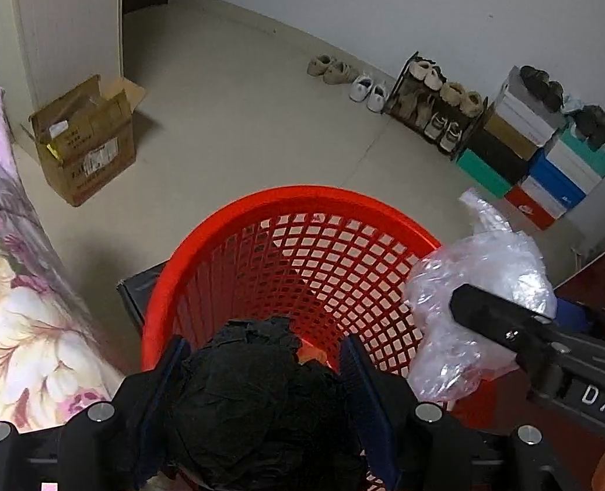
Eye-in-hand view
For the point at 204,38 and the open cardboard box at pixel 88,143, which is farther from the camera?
point at 204,38
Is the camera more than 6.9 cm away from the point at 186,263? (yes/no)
Yes
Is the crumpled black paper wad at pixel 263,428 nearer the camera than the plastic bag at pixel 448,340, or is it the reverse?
crumpled black paper wad
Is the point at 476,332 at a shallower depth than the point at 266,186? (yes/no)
Yes
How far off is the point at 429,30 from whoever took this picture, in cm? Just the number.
137.0
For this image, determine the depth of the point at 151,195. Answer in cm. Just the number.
97.4
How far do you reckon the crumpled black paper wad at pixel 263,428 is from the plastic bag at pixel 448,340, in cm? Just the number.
10.2
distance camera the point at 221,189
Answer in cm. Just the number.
105.9
